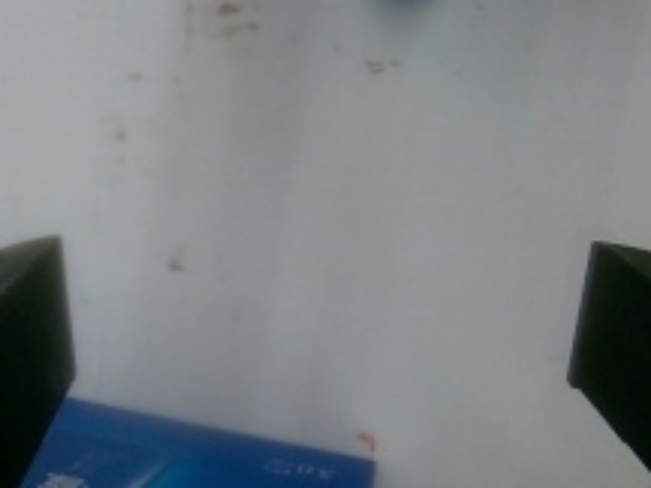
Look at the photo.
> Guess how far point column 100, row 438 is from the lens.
31.1 cm
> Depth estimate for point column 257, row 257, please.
33.9 cm
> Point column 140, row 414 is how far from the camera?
35.3 cm
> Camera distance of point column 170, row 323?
34.9 cm
